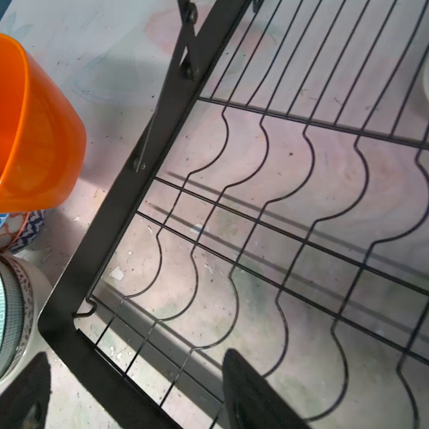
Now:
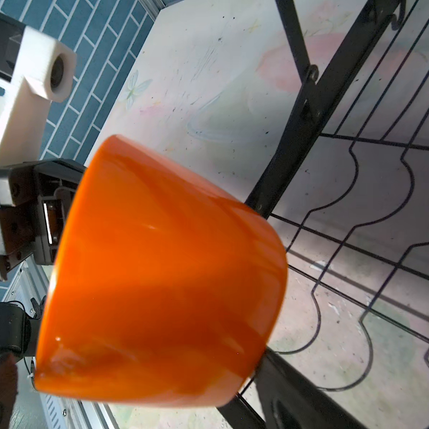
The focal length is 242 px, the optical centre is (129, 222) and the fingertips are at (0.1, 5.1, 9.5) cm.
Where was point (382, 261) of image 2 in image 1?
[246, 219]
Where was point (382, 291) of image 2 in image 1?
[245, 247]
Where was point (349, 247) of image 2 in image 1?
[221, 207]
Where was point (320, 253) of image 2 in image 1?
[198, 217]
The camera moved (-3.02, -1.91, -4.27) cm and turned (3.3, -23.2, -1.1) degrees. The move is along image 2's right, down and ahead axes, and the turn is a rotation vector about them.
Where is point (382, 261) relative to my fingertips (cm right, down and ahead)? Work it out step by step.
Same point in image 1: (246, 219)
Lens distortion: small, but non-square pixels can throw off triangulation
Depth by eye ~ 19.5 cm
Right of the camera ~ 20.4 cm
Down from the camera ~ 2.9 cm
Offset = (right, down, depth) - fingertips = (20.4, 2.9, 19.5) - (0.1, 5.1, 9.5) = (20.3, -2.2, 10.0) cm
Between the fingers? no
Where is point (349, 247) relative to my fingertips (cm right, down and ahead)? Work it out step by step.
Same point in image 1: (221, 207)
Lens distortion: small, but non-square pixels can throw off triangulation
Depth by eye ~ 21.2 cm
Right of the camera ~ 19.3 cm
Down from the camera ~ 2.0 cm
Offset = (right, down, depth) - fingertips = (19.3, 2.0, 21.2) - (0.1, 5.1, 9.5) = (19.2, -3.1, 11.7) cm
Between the fingers? no
